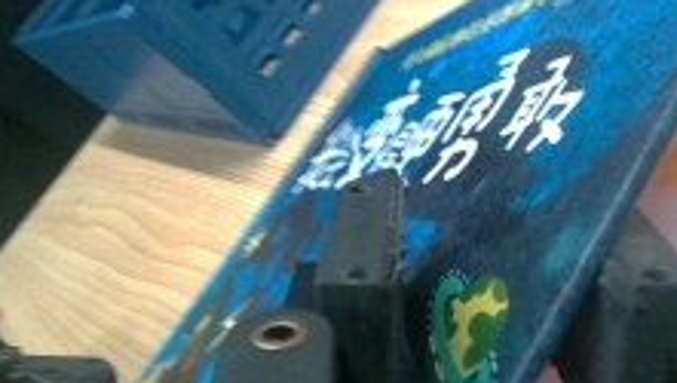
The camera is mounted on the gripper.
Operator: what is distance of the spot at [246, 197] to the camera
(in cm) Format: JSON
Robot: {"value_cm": 31.5}
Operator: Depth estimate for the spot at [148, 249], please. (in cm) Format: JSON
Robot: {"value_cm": 35.4}
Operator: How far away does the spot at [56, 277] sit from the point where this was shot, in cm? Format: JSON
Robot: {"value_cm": 41.9}
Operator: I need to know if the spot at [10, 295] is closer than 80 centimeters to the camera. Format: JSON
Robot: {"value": true}
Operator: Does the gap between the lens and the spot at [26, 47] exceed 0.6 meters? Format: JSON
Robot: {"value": false}
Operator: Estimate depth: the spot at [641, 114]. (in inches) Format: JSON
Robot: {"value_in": 3.2}
